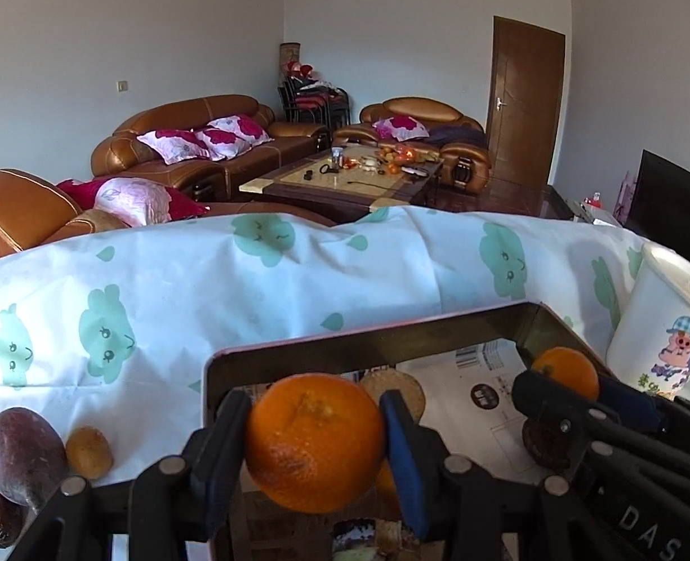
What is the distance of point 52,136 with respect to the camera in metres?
1.521

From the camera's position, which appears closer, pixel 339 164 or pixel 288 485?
pixel 288 485

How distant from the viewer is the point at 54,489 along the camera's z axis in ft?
0.298

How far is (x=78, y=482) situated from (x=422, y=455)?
0.290 ft

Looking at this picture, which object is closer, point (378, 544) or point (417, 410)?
point (378, 544)

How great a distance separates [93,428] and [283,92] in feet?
14.025

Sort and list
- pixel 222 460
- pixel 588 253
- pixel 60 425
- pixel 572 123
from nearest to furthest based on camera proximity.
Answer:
pixel 222 460
pixel 60 425
pixel 588 253
pixel 572 123

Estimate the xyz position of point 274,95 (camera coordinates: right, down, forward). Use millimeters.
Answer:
(-819, -2330, 3800)

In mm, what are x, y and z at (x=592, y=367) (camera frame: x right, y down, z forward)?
(115, 36, 125)

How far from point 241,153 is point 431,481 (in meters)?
2.652

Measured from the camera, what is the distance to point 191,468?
68 millimetres

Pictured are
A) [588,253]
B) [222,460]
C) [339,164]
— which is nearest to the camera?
[222,460]

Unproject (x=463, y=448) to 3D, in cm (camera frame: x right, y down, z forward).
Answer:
(6.3, 8.5, 15.5)

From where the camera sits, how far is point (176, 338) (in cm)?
18.8

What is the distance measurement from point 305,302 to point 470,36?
4380mm

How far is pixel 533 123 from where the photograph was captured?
3410 mm

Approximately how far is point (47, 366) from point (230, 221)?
0.169 meters

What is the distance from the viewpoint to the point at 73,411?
148 millimetres

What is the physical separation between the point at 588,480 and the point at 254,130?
3.133 meters

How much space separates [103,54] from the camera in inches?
65.37

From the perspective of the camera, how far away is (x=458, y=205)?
2.902 meters

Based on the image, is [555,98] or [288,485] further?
[555,98]

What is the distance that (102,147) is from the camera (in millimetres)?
1865
